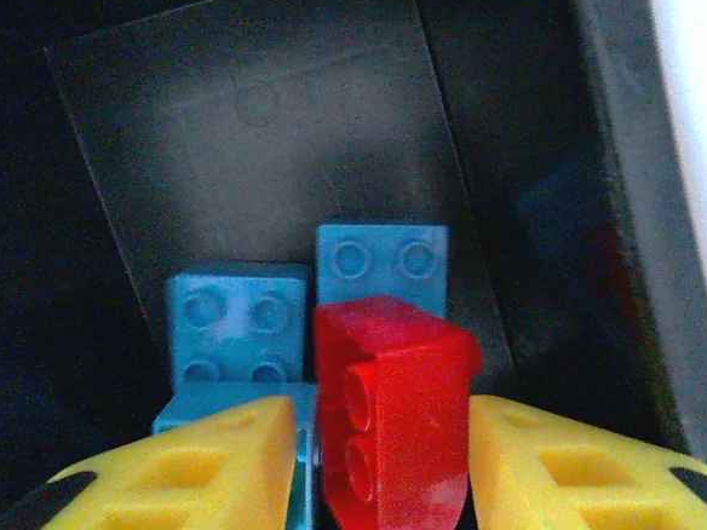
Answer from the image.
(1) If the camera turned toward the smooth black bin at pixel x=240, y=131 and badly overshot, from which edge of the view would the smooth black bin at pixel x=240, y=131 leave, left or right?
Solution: right
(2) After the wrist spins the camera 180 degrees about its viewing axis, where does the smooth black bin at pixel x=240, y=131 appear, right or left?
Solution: right
